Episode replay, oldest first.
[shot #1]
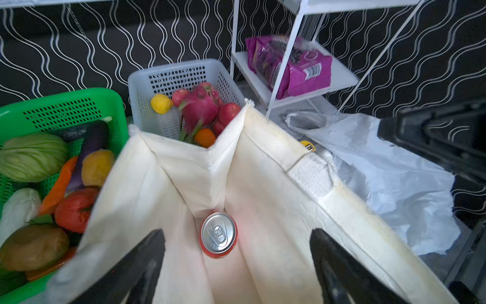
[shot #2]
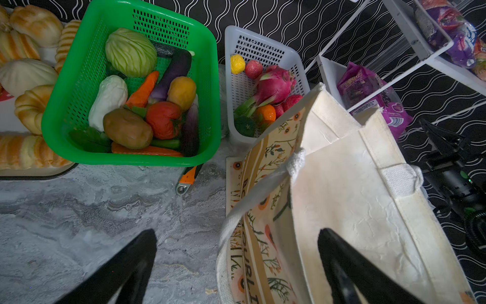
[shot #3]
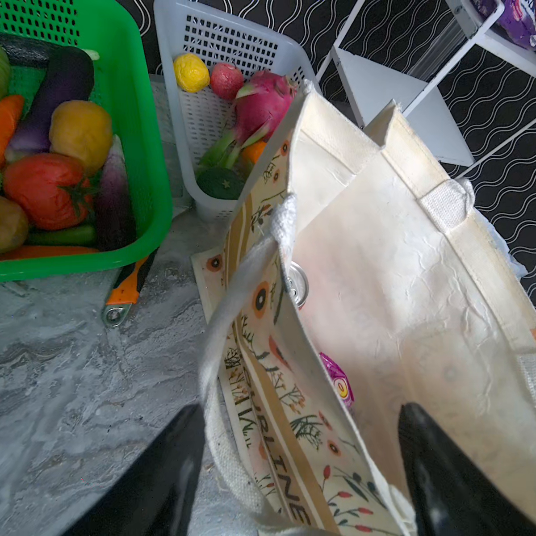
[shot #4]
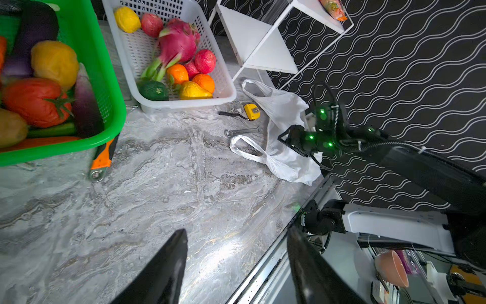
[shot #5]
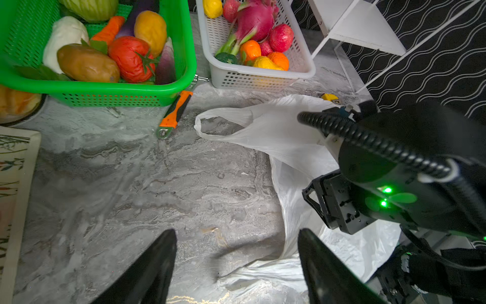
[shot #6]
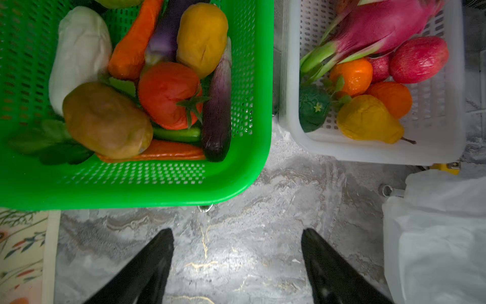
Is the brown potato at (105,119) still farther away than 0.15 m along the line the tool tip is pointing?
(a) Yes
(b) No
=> b
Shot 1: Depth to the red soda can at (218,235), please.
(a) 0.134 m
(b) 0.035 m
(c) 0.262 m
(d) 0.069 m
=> c
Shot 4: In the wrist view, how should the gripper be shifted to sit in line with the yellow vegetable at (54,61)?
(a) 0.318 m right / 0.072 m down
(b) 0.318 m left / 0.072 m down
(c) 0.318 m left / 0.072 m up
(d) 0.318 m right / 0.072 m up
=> c
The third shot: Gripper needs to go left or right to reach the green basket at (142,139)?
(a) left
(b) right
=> a
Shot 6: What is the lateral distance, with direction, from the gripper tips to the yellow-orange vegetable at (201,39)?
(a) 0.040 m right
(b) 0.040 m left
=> b
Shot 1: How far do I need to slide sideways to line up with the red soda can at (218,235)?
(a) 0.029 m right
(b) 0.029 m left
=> b
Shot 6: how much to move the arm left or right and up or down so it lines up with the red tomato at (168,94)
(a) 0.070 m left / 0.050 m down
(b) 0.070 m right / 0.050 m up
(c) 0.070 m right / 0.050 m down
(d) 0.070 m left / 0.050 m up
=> d
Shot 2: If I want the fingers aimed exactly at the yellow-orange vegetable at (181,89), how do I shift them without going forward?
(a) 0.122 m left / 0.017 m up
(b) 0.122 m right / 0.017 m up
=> a
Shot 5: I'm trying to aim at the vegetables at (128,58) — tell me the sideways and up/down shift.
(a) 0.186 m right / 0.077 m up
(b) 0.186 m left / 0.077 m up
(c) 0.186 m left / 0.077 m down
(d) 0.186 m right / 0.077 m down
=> b
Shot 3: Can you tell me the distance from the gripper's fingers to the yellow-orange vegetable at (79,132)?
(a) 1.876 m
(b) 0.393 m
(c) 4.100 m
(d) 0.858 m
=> b
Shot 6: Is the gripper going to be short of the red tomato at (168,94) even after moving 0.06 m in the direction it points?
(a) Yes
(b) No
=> a
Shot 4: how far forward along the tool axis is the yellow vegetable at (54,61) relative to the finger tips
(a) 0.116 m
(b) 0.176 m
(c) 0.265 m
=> c
